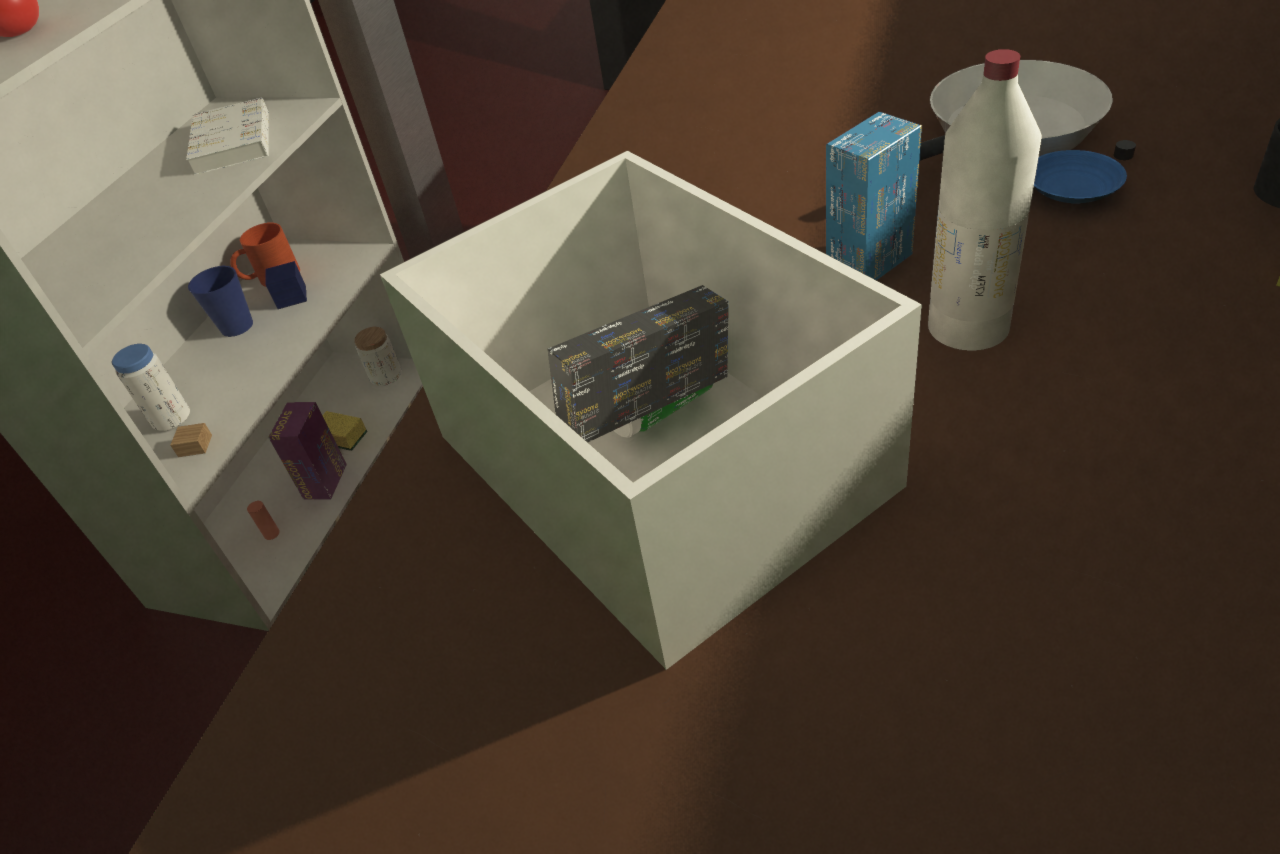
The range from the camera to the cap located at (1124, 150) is 50.4 inches.
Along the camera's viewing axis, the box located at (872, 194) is 42.6 inches out.
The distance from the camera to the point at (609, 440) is 40.7 inches.
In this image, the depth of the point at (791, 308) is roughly 36.1 inches.
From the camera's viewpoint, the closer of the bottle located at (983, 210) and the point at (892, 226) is the bottle located at (983, 210).
